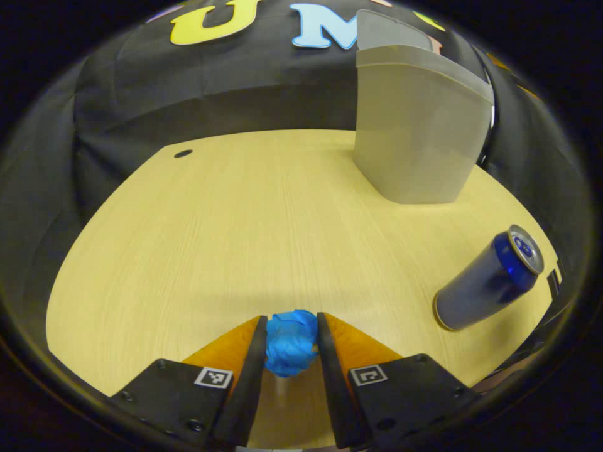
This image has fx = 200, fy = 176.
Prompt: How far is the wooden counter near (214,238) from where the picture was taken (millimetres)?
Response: 227

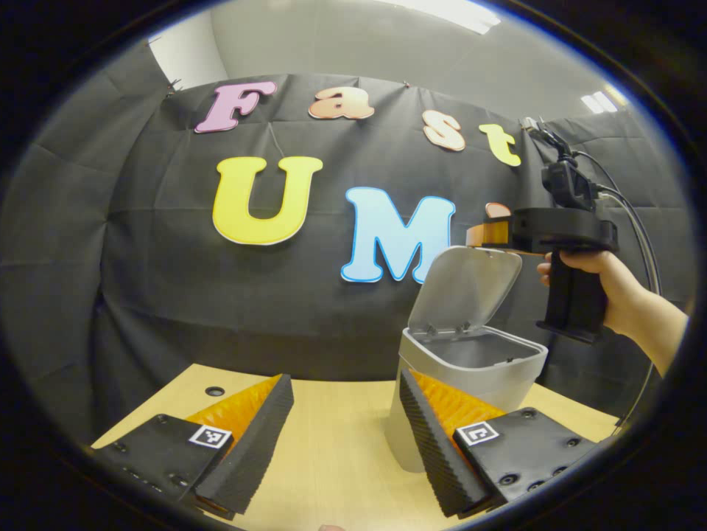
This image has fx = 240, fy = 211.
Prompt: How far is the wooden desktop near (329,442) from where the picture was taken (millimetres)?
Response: 355

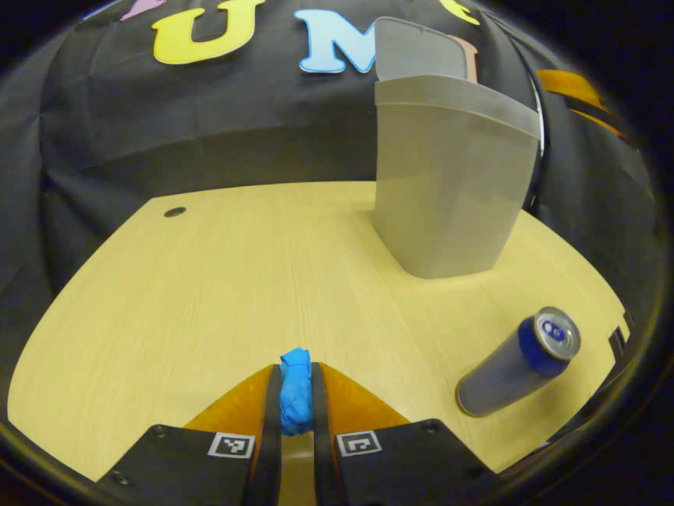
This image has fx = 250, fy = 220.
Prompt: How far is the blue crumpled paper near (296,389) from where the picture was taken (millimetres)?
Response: 105

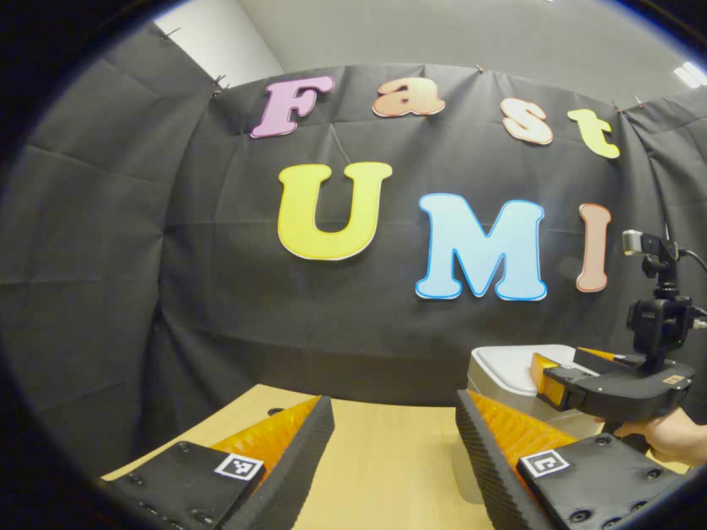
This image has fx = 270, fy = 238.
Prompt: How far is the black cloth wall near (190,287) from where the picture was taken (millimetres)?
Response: 824

